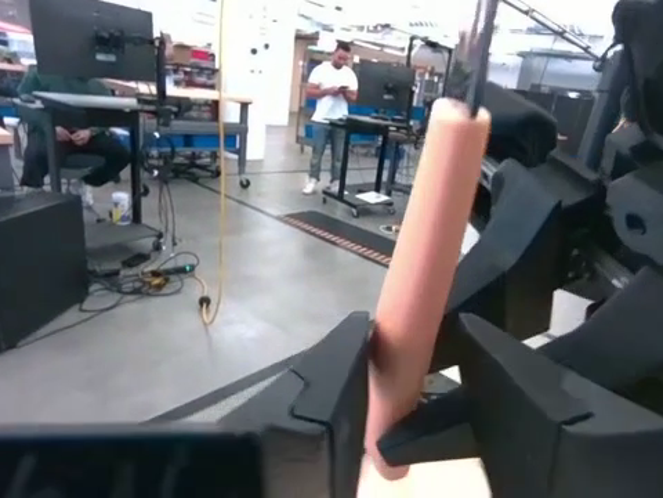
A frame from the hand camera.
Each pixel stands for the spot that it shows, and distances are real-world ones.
the spot at pixel (294, 332) → the spot at pixel (524, 321) length: 7.7 ft
the spot at pixel (199, 271) → the spot at pixel (608, 82) length: 8.6 ft
the spot at pixel (526, 311) → the spot at pixel (307, 61) length: 22.3 ft
extra depth of the spot at pixel (199, 271) over the spot at pixel (524, 321): 9.4 ft
the spot at pixel (526, 311) distance to camera: 0.4 ft
